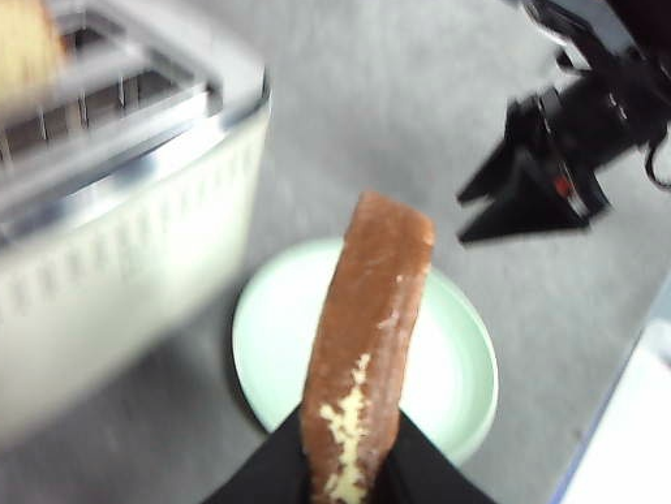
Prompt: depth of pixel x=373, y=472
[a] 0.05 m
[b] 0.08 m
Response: b

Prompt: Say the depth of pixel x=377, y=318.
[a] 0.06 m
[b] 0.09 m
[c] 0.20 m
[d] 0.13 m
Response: b

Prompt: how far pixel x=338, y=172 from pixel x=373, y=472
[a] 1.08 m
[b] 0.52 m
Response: b

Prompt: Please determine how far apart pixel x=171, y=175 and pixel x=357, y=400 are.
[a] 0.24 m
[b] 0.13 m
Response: a

